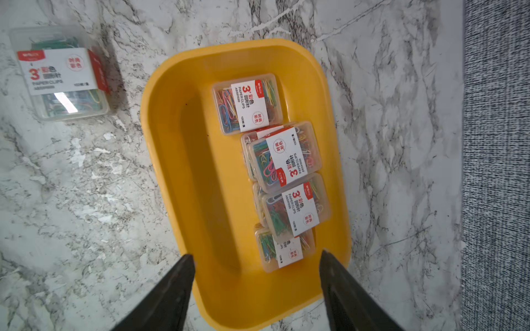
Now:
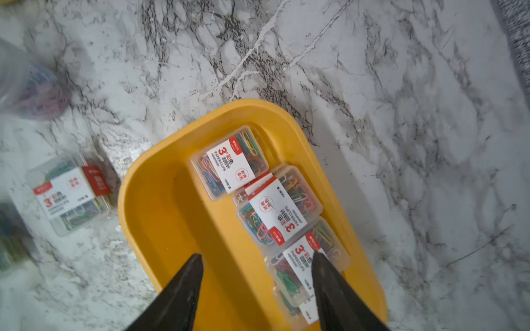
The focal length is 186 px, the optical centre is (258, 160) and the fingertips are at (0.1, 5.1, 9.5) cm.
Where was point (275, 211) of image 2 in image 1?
[286, 154]
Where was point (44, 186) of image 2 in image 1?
[33, 53]
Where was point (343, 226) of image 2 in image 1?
[332, 187]
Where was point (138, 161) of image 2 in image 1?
[170, 62]
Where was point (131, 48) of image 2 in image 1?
out of view
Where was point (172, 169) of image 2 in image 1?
[188, 92]
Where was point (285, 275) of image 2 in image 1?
[277, 214]
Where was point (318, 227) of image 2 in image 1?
[312, 181]
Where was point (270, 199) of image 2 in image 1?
[284, 142]
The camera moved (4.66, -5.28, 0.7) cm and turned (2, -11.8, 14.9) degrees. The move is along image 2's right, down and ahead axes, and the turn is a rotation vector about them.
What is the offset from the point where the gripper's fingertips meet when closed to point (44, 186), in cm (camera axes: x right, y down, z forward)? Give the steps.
In image 1: (33, 53)
Lens distortion: small, but non-square pixels can throw off triangulation
Estimated depth ≈ 17.9 cm
Right of the camera = (x - centre x) × depth / focal length = (44 - 258) × 17.9 / 186 = -20.6 cm
Down from the camera = (y - centre y) × depth / focal length = (186 - 160) × 17.9 / 186 = 2.5 cm
From the fingertips = (right, down, depth) - fingertips = (-20.6, 2.5, 17.9) - (0.1, 5.1, 9.5) = (-20.7, -2.6, 8.4) cm
Between the fingers? no
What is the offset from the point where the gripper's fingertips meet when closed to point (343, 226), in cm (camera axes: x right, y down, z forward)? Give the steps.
In image 1: (332, 187)
Lens distortion: small
Corrected for the turn = (332, 187) rotated by (-2, 11.8, -14.9) degrees = (387, 169)
Parallax in y = 169 - 226 = -57 px
Pixels from centre = 169 - 160 = 9 px
Depth = (focal length × move down - pixels from centre × move ahead) / parallax = (186 × (-5.28) - 9 × 0.7) / (-57) = (-982.08 - 6.3) / (-57) = -988.38 / (-57) = 17.3 cm
Right of the camera ≈ 7.9 cm
Down from the camera ≈ 5.7 cm
From the fingertips = (right, down, depth) - fingertips = (7.9, 5.7, 17.3) - (0.1, 5.1, 9.5) = (7.8, 0.6, 7.8) cm
Between the fingers? no
